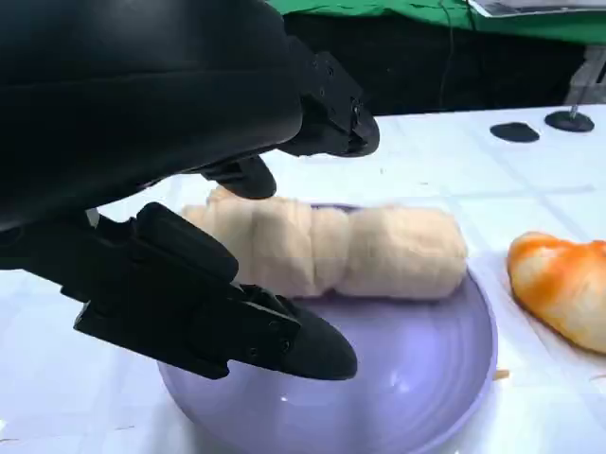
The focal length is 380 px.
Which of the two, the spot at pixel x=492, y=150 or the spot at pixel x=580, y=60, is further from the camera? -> The spot at pixel x=580, y=60.
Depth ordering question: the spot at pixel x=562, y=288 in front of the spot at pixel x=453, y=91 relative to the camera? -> Yes.
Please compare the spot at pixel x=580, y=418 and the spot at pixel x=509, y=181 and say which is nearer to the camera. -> The spot at pixel x=580, y=418.
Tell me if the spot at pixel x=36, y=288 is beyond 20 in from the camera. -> No.
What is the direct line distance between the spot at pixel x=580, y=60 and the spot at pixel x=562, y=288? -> 28.8 in.
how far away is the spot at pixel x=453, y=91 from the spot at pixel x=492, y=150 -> 15.4 in.
